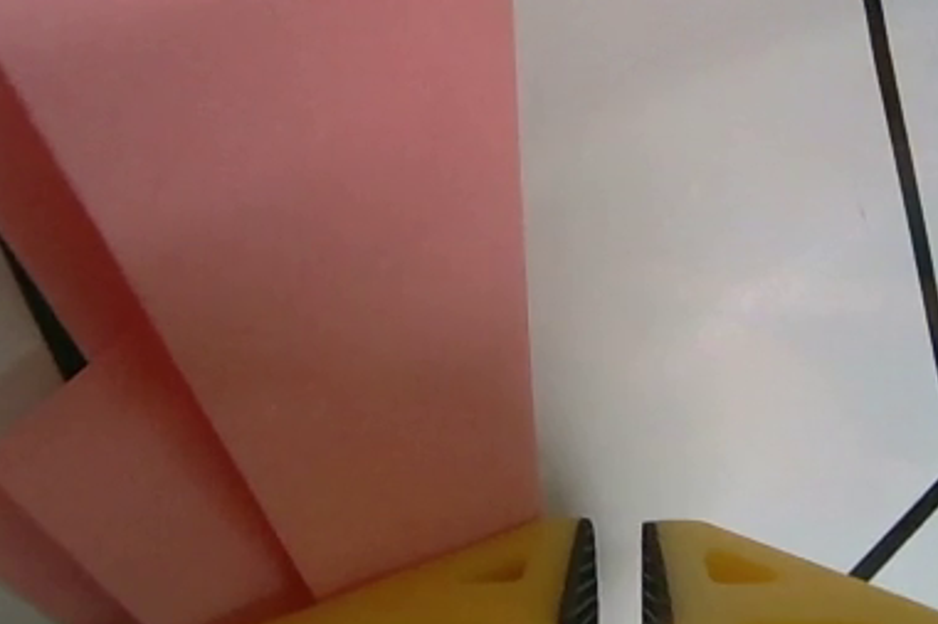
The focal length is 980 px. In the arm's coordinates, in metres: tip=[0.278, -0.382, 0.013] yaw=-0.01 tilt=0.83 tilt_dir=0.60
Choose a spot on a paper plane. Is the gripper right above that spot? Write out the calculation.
Paper plane: pixel (285, 104)
Where the gripper would land: (574, 544)
Offset right in the image: about -0.035 m
Offset up in the image: about 0.042 m
Image right, in the arm's axes = (cos(yaw), sin(yaw)) = (cos(-0.01), sin(-0.01)) = (1.000, -0.010)
Image up, in the arm's axes = (-sin(yaw), cos(yaw)) = (0.010, 1.000)
Move = offset right * image right + offset up * image up = -0.035 * (1.000, -0.010) + 0.042 * (0.010, 1.000) = (-0.035, 0.042) m
New position = tip + move = (0.278, -0.382) + (-0.035, 0.042) = (0.243, -0.340) m
Length of the move = sqrt((-0.035)^2 + 0.042^2) = 0.055 m
Lined up (within 0.02 m)? 0.055 >= 0.02, so no
